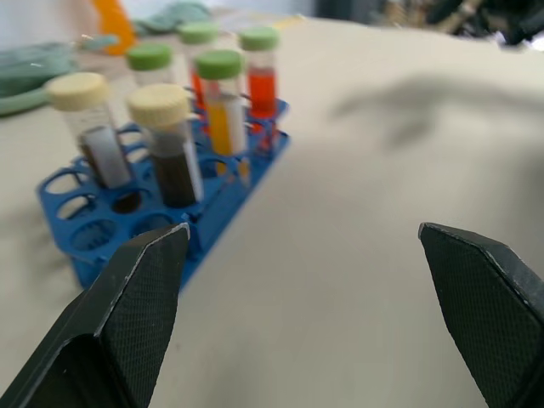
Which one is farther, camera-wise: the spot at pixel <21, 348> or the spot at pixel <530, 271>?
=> spot at pixel <21, 348>
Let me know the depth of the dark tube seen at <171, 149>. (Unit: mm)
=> 206
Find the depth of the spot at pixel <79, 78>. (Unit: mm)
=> 218
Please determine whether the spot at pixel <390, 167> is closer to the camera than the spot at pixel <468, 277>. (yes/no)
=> No.
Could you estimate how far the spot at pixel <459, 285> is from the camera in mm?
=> 81
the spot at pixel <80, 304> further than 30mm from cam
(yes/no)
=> Yes.
